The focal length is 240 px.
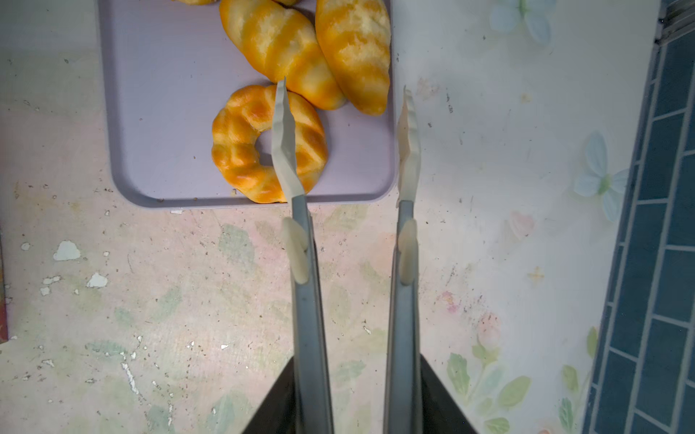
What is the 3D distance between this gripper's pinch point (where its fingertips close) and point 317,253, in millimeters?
177

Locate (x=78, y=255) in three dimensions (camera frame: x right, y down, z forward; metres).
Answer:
(-0.255, 0.024, 0.227)

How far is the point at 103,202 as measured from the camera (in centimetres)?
22.9

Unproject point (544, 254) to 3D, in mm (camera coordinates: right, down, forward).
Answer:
(249, 33, 320)

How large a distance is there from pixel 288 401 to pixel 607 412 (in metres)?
0.522

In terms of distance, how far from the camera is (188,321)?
0.803 feet

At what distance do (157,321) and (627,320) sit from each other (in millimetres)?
595

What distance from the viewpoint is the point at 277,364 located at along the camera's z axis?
0.261 m

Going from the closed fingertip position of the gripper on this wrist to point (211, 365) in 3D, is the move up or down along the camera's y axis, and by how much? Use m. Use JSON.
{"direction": "down", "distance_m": 0.082}

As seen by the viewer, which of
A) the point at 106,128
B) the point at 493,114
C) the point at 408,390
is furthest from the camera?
the point at 493,114

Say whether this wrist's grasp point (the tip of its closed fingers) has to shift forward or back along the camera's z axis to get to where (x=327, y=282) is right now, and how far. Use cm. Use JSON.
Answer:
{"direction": "forward", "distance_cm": 17.3}

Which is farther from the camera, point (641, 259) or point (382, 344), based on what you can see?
point (641, 259)

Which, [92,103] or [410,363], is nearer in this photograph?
[410,363]

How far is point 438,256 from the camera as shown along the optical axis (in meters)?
0.291

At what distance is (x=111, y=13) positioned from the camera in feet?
0.729

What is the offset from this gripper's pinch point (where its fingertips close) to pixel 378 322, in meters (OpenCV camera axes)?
(0.029, 0.051, 0.185)

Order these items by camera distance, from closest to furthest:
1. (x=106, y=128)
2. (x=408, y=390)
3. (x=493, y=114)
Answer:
(x=408, y=390) → (x=106, y=128) → (x=493, y=114)

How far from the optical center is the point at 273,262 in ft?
0.844

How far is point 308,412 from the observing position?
6.6 centimetres

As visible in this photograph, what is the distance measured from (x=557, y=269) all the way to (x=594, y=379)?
0.166 metres

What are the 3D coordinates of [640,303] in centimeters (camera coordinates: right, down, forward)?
(41.0, 10.1, 34.8)

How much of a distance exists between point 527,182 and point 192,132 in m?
0.385

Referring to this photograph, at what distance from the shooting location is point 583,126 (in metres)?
0.324

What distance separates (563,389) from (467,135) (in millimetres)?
345

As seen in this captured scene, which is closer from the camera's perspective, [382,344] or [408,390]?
[408,390]

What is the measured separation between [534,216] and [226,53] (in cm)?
39.4

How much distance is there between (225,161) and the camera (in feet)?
0.723
